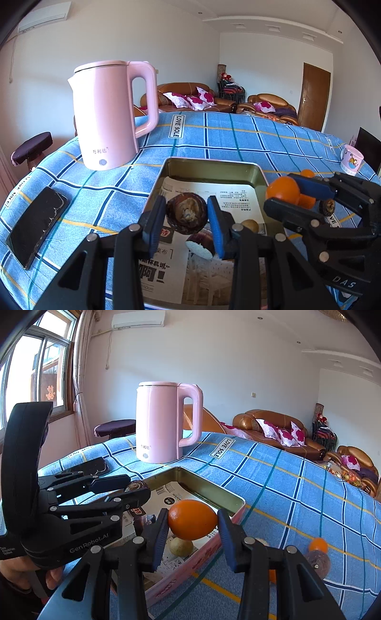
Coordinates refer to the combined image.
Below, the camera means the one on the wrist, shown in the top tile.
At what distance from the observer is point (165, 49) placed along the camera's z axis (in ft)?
7.169

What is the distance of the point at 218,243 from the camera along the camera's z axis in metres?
0.073

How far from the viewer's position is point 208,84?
3.586 m

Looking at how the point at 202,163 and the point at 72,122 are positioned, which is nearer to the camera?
the point at 202,163

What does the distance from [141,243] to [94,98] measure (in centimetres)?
25.0

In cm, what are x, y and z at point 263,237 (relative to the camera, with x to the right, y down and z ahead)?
(4.5, 4.3, 6.8)

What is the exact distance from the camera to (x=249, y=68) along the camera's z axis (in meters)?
3.242

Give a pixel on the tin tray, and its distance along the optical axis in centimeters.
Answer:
(258,170), 20.5 centimeters

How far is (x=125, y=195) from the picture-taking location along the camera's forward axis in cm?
20.5

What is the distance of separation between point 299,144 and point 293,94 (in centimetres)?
398.3

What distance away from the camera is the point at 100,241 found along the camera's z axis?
0.208 ft

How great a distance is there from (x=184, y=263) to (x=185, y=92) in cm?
292.5

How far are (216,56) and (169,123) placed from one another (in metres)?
4.437

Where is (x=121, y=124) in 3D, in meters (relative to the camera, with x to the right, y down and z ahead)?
(-0.126, -0.074, 0.258)

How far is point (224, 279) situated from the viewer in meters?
0.110

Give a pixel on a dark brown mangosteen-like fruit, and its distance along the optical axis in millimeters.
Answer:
(187,213), 110 millimeters

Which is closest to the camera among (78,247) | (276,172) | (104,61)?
(78,247)

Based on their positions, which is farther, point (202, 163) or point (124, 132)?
point (124, 132)

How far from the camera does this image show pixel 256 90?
3.431 m
